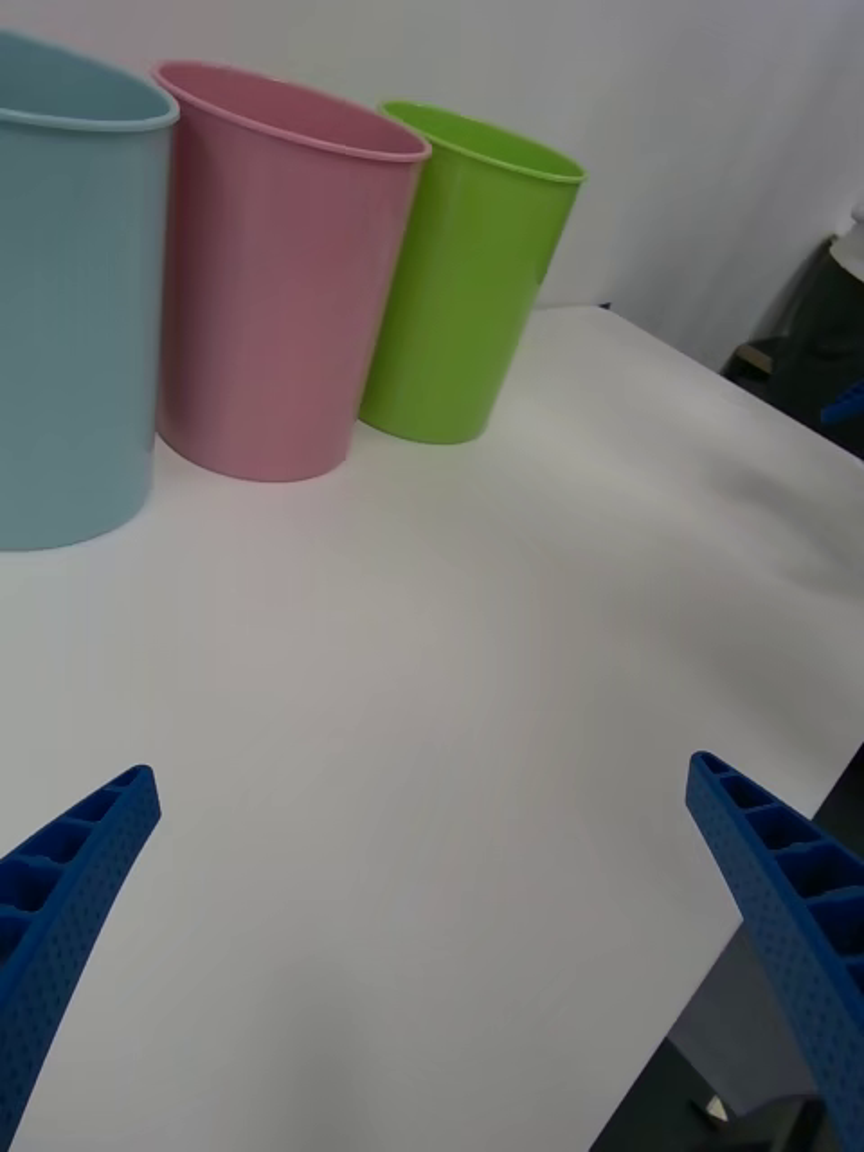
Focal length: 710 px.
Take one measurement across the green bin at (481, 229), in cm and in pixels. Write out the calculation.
Real size: about 26.9 cm
Edges: (387, 430), (489, 124)
Apparent size = sqrt((489 - 387)^2 + (430 - 124)^2) = 323 px
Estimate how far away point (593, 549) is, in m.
0.563
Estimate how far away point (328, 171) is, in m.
0.375
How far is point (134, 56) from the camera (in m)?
0.476
